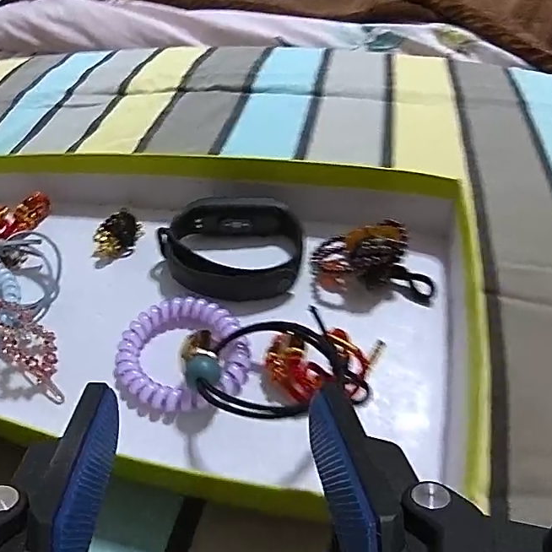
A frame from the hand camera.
[request] Would the left arm have the shorter reach to the purple coil, if arms stood at the photo's left and right edges?
[reply] yes
[request] Sorting detections by x descending, would the purple coil come after or before an object sitting exactly at the image centre?
[reply] after
